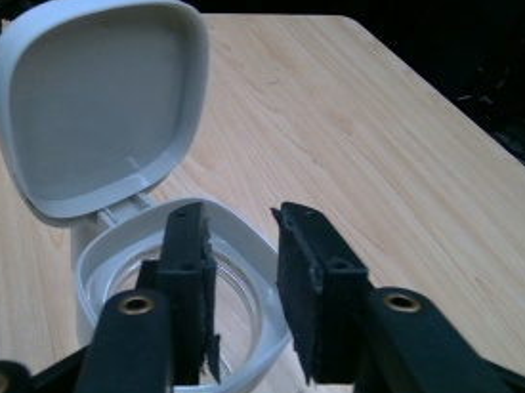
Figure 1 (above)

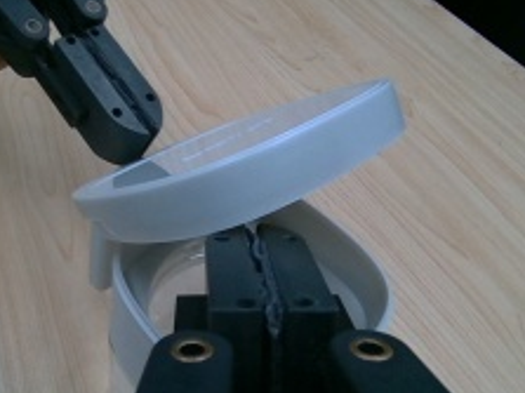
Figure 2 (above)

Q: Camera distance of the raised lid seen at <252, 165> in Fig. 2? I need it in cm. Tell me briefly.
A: Roughly 9.1 cm.
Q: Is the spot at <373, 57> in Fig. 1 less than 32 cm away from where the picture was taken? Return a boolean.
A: False
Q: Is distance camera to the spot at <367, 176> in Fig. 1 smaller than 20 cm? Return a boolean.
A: False
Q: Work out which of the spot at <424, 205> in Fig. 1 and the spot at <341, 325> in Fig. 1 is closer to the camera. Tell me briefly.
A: The spot at <341, 325> in Fig. 1, it seems.
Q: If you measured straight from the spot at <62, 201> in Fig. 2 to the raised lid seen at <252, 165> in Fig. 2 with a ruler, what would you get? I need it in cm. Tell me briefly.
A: Just about 22.7 cm.
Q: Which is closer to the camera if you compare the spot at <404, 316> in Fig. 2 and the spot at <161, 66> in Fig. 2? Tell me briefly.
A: The closer one is the spot at <404, 316> in Fig. 2.
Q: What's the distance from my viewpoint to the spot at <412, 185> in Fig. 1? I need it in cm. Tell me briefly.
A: Depth: 40.3 cm.
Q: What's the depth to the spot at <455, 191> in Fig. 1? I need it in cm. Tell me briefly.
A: 41.5 cm.
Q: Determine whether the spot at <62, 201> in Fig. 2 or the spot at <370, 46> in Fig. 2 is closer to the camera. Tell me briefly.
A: Closer: the spot at <62, 201> in Fig. 2
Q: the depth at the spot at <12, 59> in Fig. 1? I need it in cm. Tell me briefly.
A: 9.1 cm, roughly.
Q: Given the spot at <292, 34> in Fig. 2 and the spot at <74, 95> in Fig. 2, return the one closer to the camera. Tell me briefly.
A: The spot at <74, 95> in Fig. 2 is nearer.
